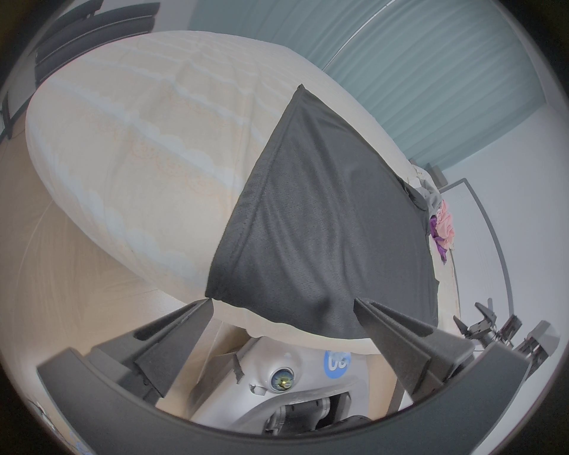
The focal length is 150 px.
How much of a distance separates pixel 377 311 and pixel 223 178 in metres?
0.138

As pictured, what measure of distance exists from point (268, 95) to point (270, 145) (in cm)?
13.7

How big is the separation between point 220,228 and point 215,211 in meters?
0.013

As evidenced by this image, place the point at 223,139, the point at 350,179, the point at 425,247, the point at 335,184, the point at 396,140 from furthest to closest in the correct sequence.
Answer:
the point at 396,140 → the point at 425,247 → the point at 350,179 → the point at 335,184 → the point at 223,139

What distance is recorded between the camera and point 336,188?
0.610 ft

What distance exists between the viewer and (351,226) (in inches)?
6.83

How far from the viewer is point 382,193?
0.927 ft

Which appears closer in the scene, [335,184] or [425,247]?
[335,184]

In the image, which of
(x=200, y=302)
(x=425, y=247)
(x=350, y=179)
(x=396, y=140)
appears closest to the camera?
(x=200, y=302)

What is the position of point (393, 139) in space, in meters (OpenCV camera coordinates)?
(1.162, -0.936, 1.272)

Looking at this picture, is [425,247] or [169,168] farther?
[425,247]

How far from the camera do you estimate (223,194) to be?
0.360 feet

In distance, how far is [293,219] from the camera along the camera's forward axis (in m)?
0.133

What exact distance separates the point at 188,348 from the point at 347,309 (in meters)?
0.134

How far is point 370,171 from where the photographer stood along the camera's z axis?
29.1cm

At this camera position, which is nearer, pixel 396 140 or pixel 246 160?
pixel 246 160

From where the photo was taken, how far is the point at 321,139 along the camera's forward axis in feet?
0.712

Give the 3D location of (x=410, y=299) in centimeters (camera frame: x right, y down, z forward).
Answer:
(22.5, 12.9, 20.9)

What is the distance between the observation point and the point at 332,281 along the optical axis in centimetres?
13.1

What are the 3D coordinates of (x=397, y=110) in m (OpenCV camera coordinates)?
(1.090, -1.115, 1.030)

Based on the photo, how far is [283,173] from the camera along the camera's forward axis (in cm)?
14.7

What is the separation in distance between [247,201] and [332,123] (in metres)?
0.292

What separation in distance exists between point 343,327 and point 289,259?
88 mm
